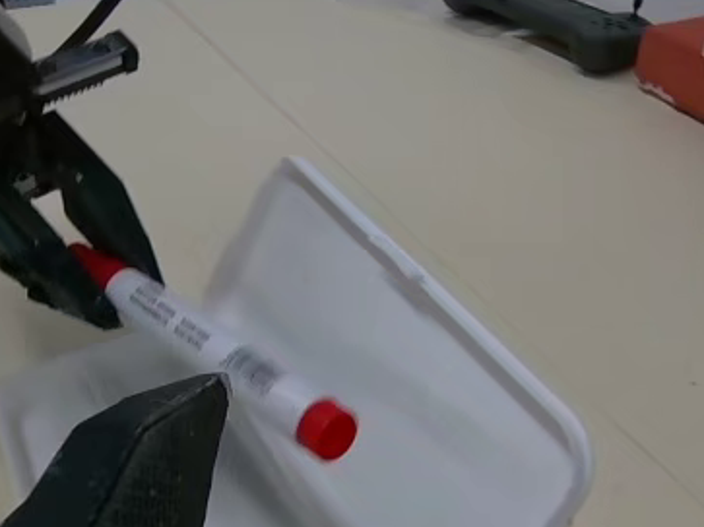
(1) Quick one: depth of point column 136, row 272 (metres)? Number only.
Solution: 0.282
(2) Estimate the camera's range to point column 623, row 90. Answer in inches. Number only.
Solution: 27.7
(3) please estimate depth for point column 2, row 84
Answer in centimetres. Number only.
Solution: 26.2
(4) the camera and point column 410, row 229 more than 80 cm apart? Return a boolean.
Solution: false
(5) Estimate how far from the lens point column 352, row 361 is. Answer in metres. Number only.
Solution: 0.288
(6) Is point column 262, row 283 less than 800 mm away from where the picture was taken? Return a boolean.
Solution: true
